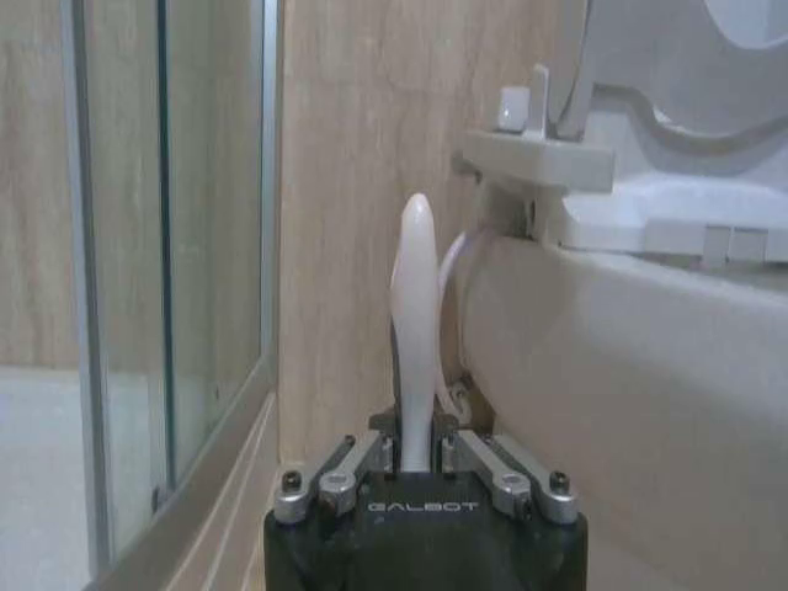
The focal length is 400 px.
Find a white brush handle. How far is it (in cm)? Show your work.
Location: (416, 320)
Edges: (394, 333), (436, 333)
Span in the image = 436 - 394 = 42 px
Real span: about 1.9 cm
Distance from the camera = focal length * real span / span in the image = 400 * 1.9 / 42 = 18.1 cm
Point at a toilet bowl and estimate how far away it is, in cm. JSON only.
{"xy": [640, 395], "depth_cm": 32.3}
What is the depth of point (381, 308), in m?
0.827
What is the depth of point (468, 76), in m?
0.792
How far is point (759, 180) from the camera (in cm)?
50.2
